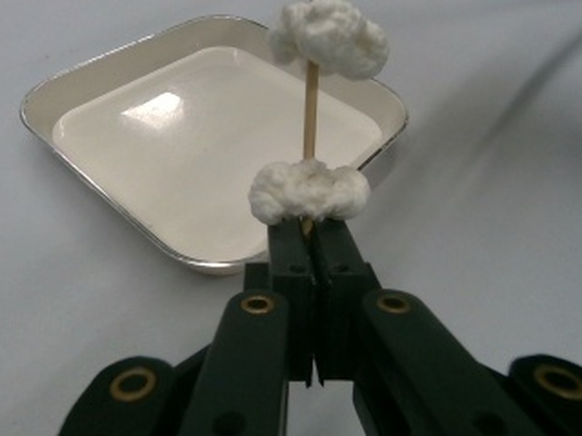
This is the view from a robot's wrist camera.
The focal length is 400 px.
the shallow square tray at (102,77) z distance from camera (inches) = 8.3
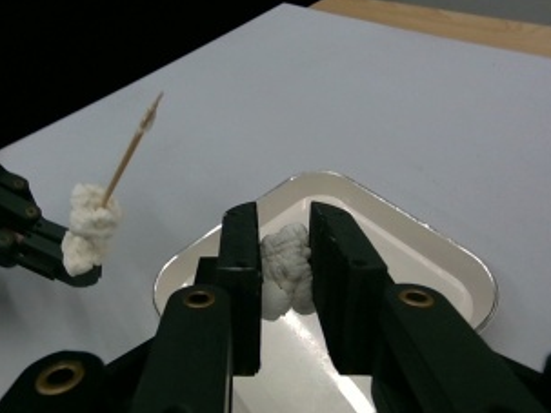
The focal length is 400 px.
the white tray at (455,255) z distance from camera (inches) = 8.6
